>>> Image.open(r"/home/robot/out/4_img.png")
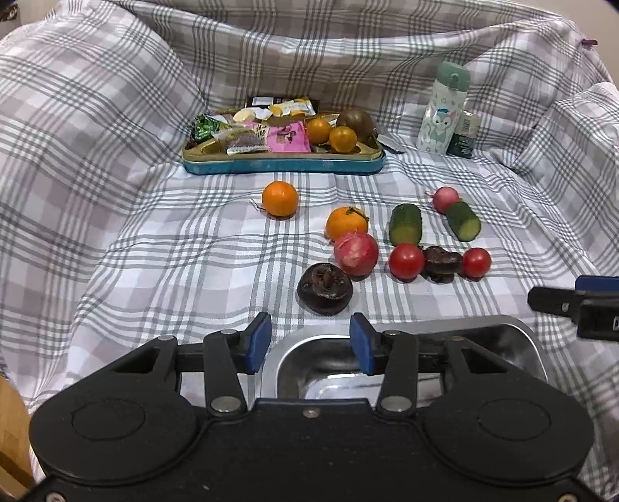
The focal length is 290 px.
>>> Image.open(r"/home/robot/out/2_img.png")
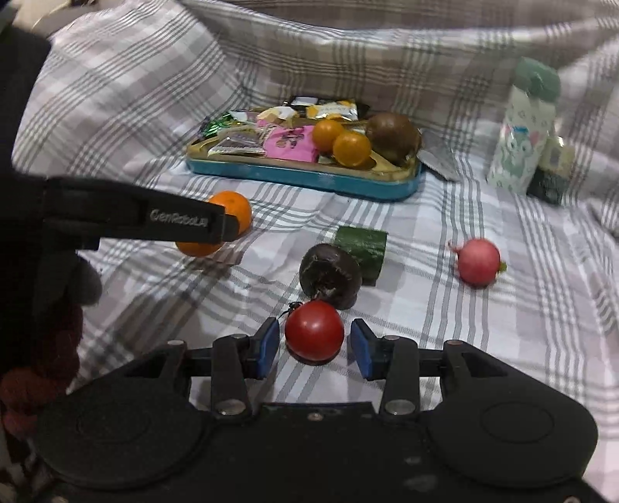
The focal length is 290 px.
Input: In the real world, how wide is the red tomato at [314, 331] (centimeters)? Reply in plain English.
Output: A gripper closing on the red tomato at [314, 331] needs an opening of about 2.9 centimeters.
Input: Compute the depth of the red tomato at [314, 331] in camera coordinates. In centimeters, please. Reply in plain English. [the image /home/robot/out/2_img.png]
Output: Looking through the camera, the red tomato at [314, 331] is about 12.8 centimeters away.
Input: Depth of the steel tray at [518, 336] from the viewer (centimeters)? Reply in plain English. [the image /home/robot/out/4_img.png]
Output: The camera sees the steel tray at [518, 336] at a depth of 21.4 centimeters.
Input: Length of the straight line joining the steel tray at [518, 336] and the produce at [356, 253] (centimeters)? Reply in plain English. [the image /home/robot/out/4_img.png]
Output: The vector from the steel tray at [518, 336] to the produce at [356, 253] has a length of 18.0 centimeters.
